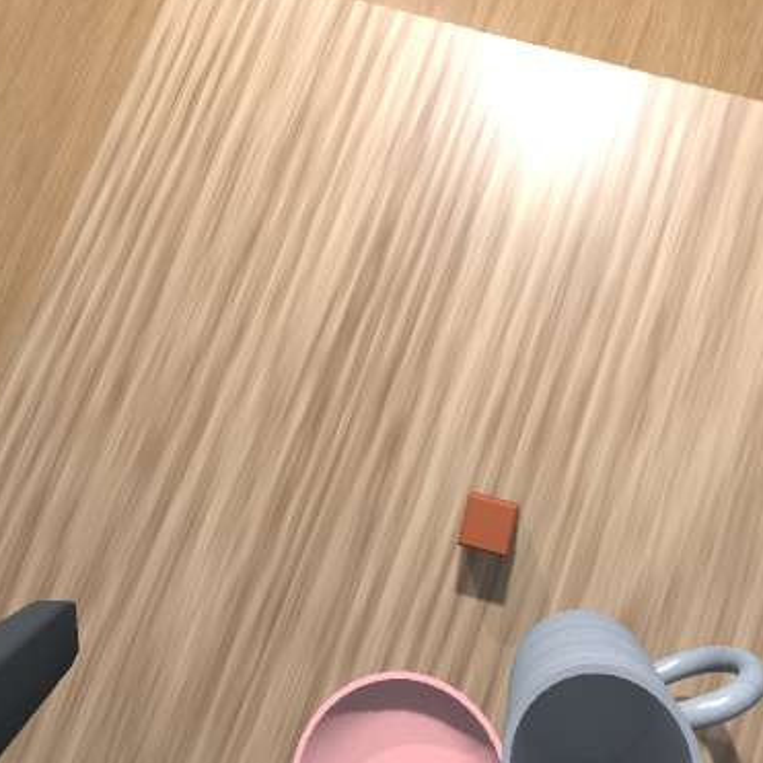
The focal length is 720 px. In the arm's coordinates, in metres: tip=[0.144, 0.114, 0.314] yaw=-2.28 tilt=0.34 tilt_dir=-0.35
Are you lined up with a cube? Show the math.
Cube: pixel (488, 525)
Going straight down, the gripper lands at: (508, 508)
Error right in the image ≈ -0.008 m
Error up in the image ≈ -0.007 m
Image right, in the arm's axes = (cos(yaw), sin(yaw)) = (cos(-2.28), sin(-2.28)) = (-0.651, -0.759)
Image up, in the arm's axes = (-sin(yaw), cos(yaw)) = (0.759, -0.651)
Move = error right · image right + error up · image up = -0.008 · (-0.651, -0.759) + (-0.007) · (0.759, -0.651) = (0.000, 0.011) m
New position = tip + move = (0.144, 0.114) + (0.000, 0.011) = (0.144, 0.125) m
Length of the move = √(0.000² + 0.011²) = 0.011 m
Lined up (within 0.02 m)? 0.011 < 0.02, so yes
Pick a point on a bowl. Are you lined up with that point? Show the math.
Bowl: pixel (397, 759)
Going straight down, the gripper lands at: (508, 508)
Error right in the image ≈ -0.053 m
Error up in the image ≈ -0.112 m
Image right, in the arm's axes = (cos(yaw), sin(yaw)) = (cos(-2.28), sin(-2.28)) = (-0.651, -0.759)
Image up, in the arm's axes = (-sin(yaw), cos(yaw)) = (0.759, -0.651)
Move = error right · image right + error up · image up = -0.053 · (-0.651, -0.759) + (-0.112) · (0.759, -0.651) = (-0.051, 0.113) m
New position = tip + move = (0.144, 0.114) + (-0.051, 0.113) = (0.093, 0.227) m
Length of the move = √((-0.051)² + 0.113²) = 0.124 m
Lined up (within 0.02 m)? 0.124 ≥ 0.02, so no
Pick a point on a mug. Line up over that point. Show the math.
Mug: pixel (611, 727)
Going straight down, the gripper lands at: (508, 508)
Error right in the image ≈ 0.043 m
Error up in the image ≈ -0.095 m
Image right, in the arm's axes = (cos(yaw), sin(yaw)) = (cos(-2.28), sin(-2.28)) = (-0.651, -0.759)
Image up, in the arm's axes = (-sin(yaw), cos(yaw)) = (0.759, -0.651)
Move = error right · image right + error up · image up = 0.043 · (-0.651, -0.759) + (-0.095) · (0.759, -0.651) = (-0.100, 0.029) m
New position = tip + move = (0.144, 0.114) + (-0.100, 0.029) = (0.044, 0.143) m
Length of the move = √((-0.100)² + 0.029²) = 0.104 m
Lined up before the move (within 0.02 m)? 0.104 ≥ 0.02, so no
